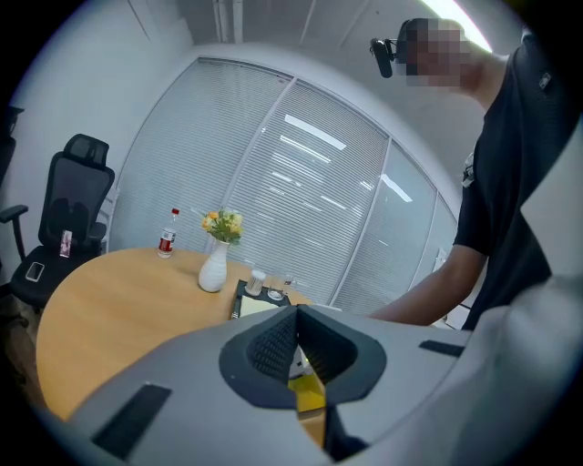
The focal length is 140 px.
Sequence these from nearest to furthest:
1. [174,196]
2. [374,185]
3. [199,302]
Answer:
[199,302] < [174,196] < [374,185]

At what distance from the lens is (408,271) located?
1.341 meters

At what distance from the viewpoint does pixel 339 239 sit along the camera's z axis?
43.15 inches

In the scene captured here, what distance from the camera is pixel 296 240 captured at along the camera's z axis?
1.027 m

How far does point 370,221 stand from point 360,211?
14.3 cm

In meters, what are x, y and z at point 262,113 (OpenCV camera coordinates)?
(-0.236, -0.952, 0.865)

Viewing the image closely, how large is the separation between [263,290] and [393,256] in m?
1.395

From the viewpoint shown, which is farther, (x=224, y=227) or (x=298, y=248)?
(x=298, y=248)

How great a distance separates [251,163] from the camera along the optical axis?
0.900 m

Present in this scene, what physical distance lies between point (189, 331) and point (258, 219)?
785mm

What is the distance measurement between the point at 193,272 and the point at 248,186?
2.155 feet

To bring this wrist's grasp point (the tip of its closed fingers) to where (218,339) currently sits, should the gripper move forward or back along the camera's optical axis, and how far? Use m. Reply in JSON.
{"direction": "back", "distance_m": 0.055}

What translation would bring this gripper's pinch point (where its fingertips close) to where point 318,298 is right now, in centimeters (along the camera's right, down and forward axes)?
(21.4, 51.4, 101.1)

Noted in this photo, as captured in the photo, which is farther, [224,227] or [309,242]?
[309,242]

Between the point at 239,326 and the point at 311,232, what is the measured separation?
98.8 cm

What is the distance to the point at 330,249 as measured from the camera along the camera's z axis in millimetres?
1090

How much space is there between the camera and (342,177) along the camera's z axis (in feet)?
3.426

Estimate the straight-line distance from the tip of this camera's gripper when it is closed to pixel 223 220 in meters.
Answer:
0.447

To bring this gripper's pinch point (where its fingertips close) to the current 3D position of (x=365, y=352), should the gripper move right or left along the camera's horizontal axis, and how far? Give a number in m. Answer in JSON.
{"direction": "right", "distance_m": 0.023}

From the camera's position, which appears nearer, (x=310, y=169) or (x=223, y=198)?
(x=223, y=198)

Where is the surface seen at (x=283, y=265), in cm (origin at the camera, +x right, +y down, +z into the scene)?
(-6.9, 24.0, 102.9)

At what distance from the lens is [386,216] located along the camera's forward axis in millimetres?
1174

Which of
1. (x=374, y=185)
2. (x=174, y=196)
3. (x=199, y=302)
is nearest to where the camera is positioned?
(x=199, y=302)

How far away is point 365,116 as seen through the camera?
1.006 metres

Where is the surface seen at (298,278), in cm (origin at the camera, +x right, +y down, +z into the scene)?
(4.4, 35.2, 106.3)

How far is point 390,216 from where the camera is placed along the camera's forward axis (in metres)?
1.185

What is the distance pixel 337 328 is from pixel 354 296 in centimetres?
138.4
